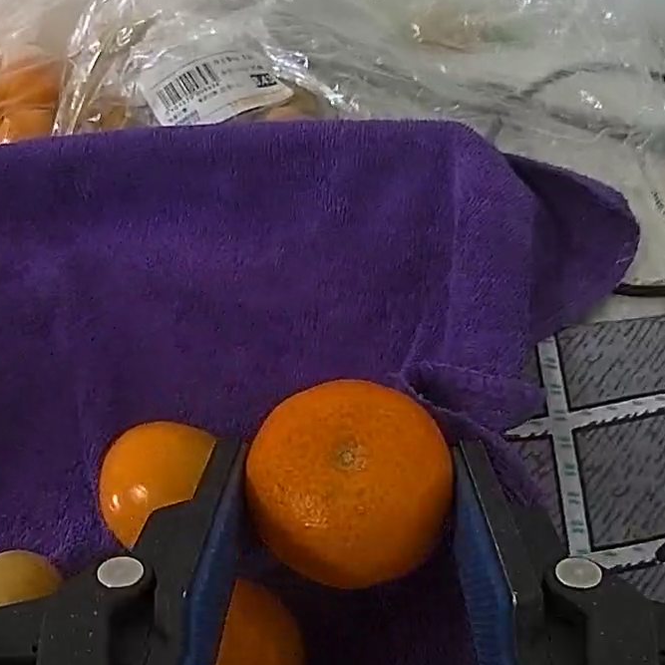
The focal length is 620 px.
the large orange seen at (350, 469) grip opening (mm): 37
